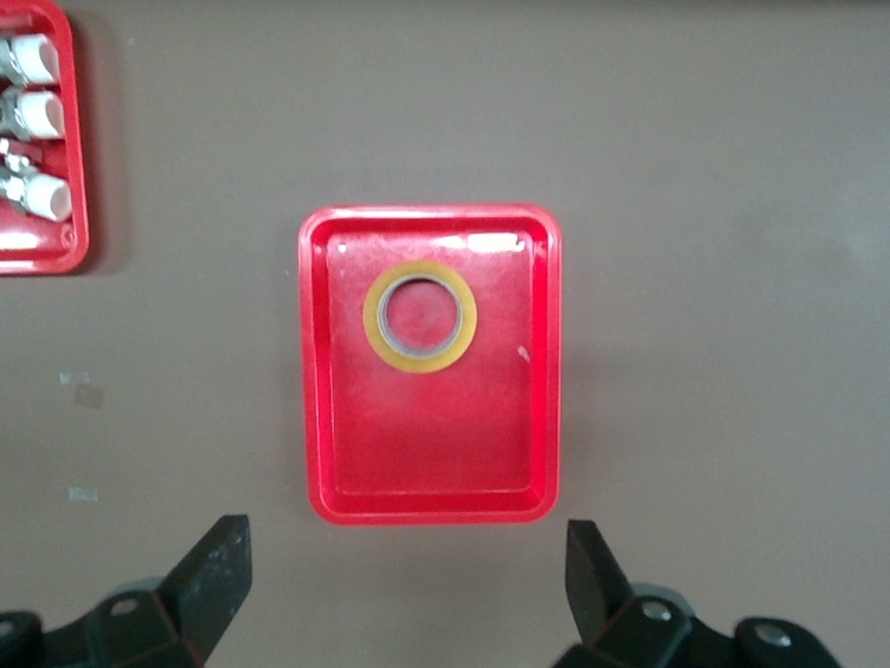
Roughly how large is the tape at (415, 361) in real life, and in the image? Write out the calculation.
Physical span ≈ 11.5 cm
Edges: (363, 316), (476, 316)
Apparent span = 476 - 363 = 113 px
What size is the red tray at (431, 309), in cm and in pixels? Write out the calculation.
Physical span ≈ 32.8 cm
Edges: (428, 207), (432, 522)
Apparent span = √((432 - 428)² + (522 - 207)²) = 315 px
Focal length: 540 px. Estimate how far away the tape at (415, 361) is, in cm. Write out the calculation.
Depth = focal length · physical span / apparent span = 540 · 11.5 / 113 = 55.0 cm
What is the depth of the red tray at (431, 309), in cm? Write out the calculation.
Depth = focal length · physical span / apparent span = 540 · 32.8 / 315 = 56.2 cm
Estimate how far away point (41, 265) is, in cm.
54.1
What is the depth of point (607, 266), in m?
0.572
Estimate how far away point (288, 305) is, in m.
0.574
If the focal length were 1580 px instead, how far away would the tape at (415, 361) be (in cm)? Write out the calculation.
Depth = focal length · physical span / apparent span = 1580 · 11.5 / 113 = 160.8 cm
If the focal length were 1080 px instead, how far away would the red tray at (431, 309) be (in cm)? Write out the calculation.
Depth = focal length · physical span / apparent span = 1080 · 32.8 / 315 = 112.5 cm
